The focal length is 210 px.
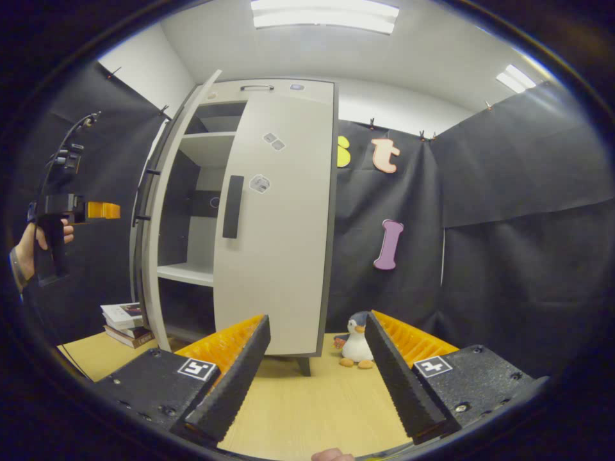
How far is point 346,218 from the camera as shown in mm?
1100

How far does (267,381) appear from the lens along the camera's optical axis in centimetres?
46.3

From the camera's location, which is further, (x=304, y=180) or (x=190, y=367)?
(x=304, y=180)

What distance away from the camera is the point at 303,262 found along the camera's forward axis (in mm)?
483

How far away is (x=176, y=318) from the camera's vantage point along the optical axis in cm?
56.5

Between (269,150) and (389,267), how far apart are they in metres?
0.92

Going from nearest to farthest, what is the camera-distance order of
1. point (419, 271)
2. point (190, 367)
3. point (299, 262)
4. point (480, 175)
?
point (190, 367) → point (299, 262) → point (480, 175) → point (419, 271)

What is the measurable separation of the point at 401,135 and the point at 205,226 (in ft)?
4.39

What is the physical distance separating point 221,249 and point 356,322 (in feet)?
1.64

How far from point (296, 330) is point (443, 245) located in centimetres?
104.1

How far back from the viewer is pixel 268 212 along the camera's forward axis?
0.47 metres

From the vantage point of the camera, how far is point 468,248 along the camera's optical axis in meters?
0.85

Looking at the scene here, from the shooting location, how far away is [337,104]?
0.54m

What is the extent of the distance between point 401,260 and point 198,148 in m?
1.14

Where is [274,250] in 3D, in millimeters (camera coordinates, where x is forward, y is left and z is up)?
(471, 77, -51)

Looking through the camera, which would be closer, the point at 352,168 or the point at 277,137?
the point at 277,137

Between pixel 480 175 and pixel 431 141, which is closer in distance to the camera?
pixel 480 175

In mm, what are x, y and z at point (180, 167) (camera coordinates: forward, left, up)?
(587, 445, 253)

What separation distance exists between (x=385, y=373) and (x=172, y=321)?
729mm

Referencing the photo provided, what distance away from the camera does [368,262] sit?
1.06m

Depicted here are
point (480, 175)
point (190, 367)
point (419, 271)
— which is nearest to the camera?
point (190, 367)

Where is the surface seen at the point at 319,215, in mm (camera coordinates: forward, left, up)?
(497, -29, 42)

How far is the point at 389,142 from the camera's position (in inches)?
45.44
